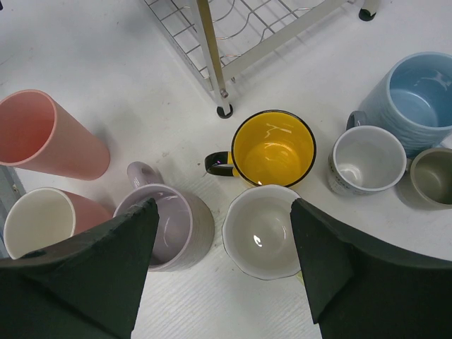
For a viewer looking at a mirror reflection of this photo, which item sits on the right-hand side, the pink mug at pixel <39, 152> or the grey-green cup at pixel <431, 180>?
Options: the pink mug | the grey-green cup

the pink mug

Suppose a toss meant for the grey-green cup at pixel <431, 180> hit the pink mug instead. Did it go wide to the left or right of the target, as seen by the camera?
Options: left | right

left

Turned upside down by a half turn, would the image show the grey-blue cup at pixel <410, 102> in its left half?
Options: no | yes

yes

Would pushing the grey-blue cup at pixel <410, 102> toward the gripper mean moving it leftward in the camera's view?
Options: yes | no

yes

